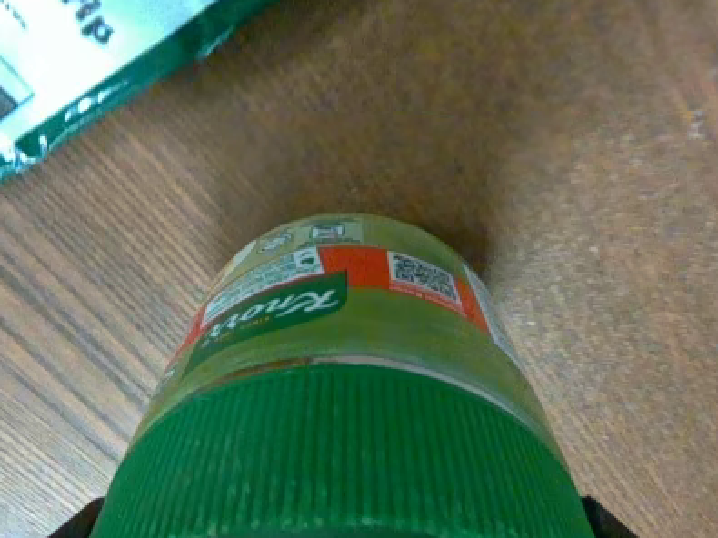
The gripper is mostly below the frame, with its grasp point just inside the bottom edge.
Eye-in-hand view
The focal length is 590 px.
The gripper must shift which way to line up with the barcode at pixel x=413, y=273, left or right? Right.
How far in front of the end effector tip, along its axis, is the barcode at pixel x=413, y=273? 2.0 centimetres.
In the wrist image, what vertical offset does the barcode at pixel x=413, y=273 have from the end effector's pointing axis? 3.8 centimetres up.
